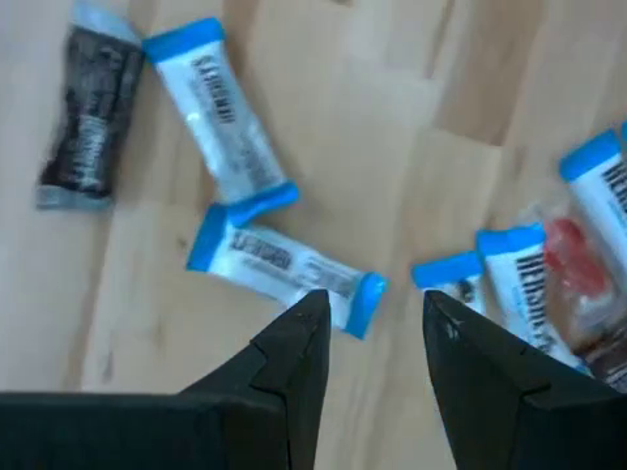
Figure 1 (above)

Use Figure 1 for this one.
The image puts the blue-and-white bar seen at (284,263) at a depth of 20 cm.
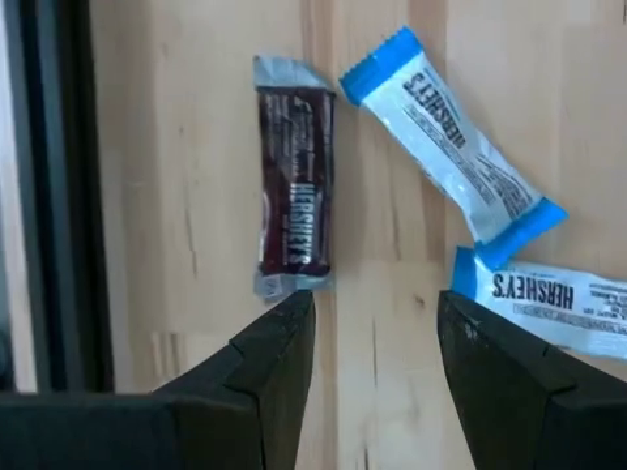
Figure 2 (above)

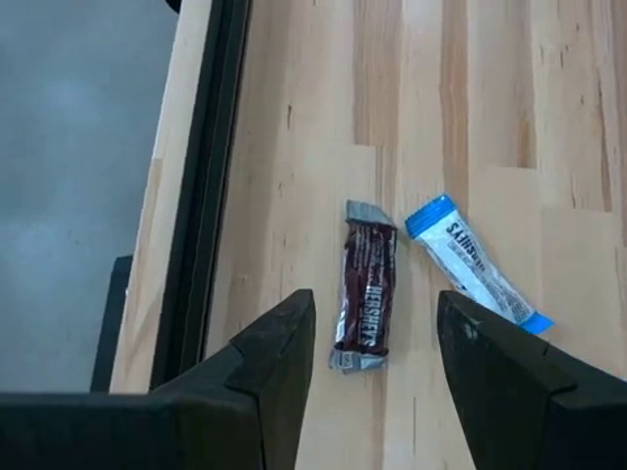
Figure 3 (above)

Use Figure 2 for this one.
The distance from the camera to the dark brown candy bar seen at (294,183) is 16 cm.
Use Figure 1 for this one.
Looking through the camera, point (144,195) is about 21 cm away.
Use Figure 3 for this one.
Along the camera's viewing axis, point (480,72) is 26 cm out.
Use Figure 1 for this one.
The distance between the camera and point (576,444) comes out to 5 cm.
